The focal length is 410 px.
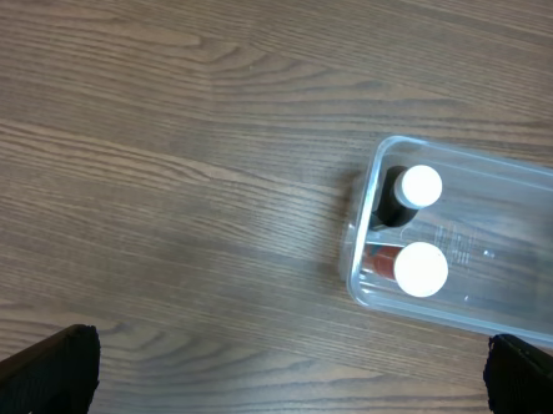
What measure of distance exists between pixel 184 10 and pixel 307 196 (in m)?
0.221

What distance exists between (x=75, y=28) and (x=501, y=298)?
0.496 metres

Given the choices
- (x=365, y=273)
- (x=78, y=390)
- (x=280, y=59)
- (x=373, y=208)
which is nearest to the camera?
(x=78, y=390)

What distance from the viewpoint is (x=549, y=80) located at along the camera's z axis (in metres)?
0.419

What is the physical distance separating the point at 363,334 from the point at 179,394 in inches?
7.06

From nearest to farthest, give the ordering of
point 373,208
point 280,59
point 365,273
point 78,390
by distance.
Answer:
1. point 78,390
2. point 373,208
3. point 365,273
4. point 280,59

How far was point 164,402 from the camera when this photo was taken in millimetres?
370

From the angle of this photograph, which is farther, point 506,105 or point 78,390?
point 506,105

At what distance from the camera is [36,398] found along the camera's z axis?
0.076m

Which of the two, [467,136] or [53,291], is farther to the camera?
[467,136]

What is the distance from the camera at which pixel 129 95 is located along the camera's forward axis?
1.288 feet

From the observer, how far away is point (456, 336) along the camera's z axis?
1.280 ft

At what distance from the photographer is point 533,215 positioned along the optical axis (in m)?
0.404

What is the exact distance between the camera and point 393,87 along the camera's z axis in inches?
16.07

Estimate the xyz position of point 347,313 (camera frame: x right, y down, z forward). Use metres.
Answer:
(0.068, 0.102, 0.386)

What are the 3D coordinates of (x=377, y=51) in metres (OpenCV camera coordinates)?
(0.104, -0.159, 0.410)

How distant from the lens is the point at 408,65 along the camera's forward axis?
0.411 metres

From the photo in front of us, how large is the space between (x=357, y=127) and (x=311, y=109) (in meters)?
0.050

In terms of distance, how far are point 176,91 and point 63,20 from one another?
12.9 centimetres

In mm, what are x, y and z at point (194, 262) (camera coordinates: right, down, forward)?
(-77, 52, 382)

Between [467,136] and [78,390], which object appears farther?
[467,136]

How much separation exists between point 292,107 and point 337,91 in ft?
0.160

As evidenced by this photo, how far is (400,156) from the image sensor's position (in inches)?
12.33
